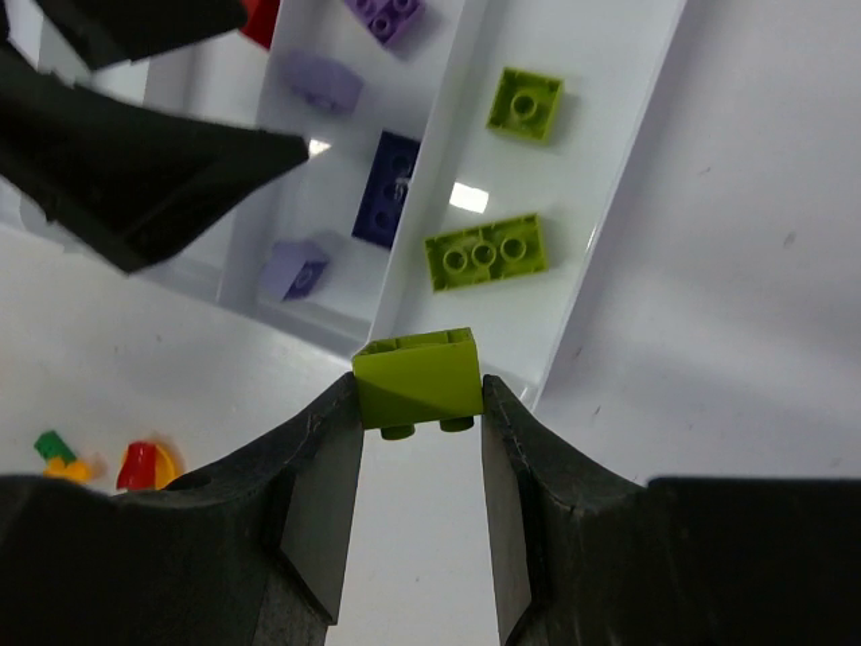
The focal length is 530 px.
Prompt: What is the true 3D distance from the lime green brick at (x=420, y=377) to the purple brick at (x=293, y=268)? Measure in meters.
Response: 0.193

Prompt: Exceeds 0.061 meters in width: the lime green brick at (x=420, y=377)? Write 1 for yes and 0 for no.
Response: 0

